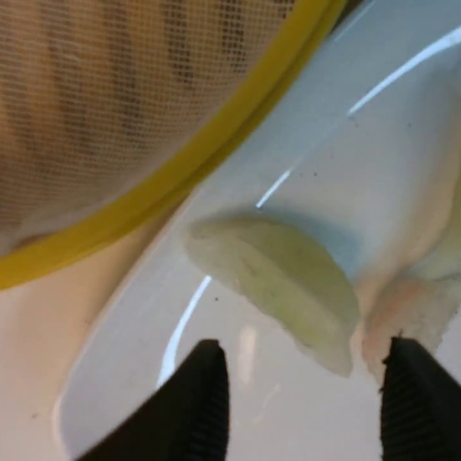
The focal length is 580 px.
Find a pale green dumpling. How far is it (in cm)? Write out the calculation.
Position in the image: (251, 251)
Edge pixels: (214, 220), (353, 330)
Span in the image = √((353 − 214)² + (330 − 220)²) = 177 px
Actual span ≈ 5.7 cm
Depth = focal length × actual span ÷ span in the image = 580 × 5.7 ÷ 177 = 18.7 cm
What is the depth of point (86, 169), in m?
0.153
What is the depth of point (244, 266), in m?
0.176
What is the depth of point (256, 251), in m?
0.173
